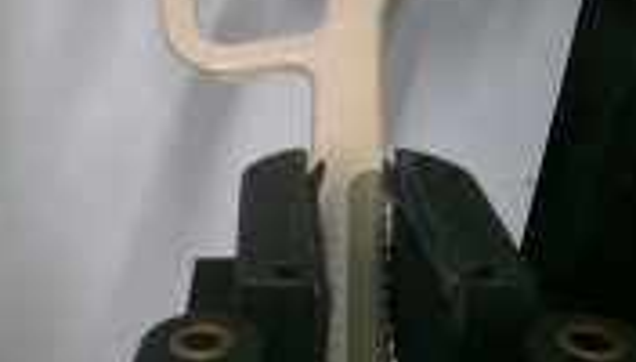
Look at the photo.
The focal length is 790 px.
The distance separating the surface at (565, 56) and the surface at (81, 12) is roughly 11.1 cm.
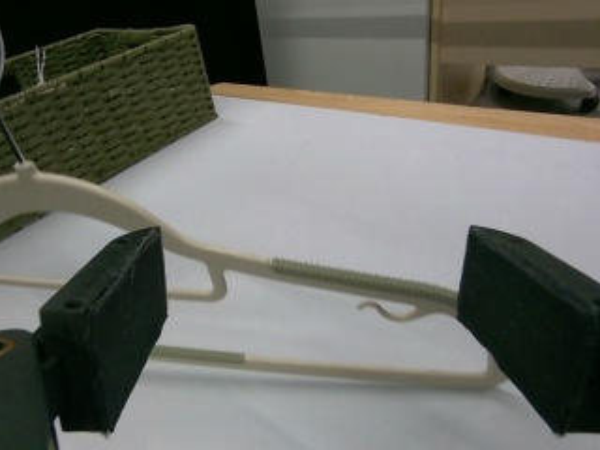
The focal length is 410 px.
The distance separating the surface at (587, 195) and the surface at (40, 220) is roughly 49.8 cm.
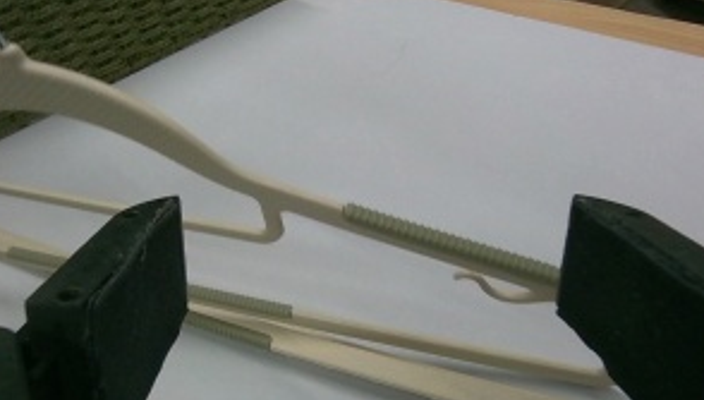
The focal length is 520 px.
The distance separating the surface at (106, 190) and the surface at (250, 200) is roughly 10.0 cm.
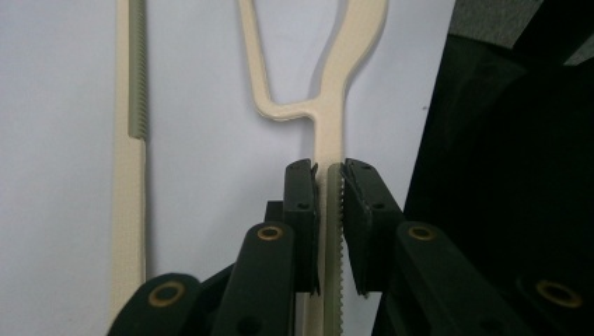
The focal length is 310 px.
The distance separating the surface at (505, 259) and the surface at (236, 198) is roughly 13.4 cm.
